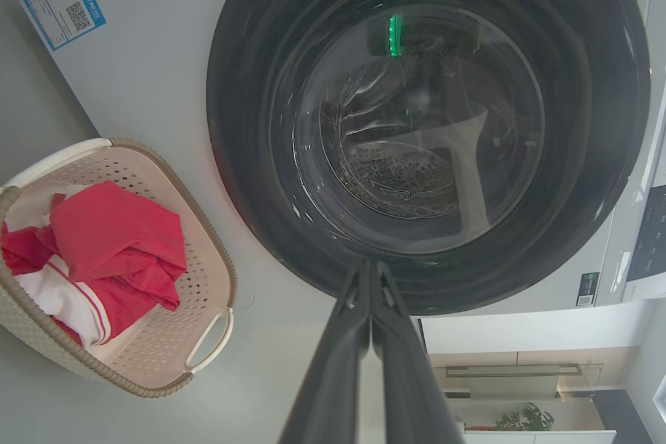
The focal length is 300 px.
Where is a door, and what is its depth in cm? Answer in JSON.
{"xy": [253, 185], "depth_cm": 35.2}
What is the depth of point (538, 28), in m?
0.260
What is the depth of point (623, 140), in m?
0.265
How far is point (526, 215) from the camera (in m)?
0.350
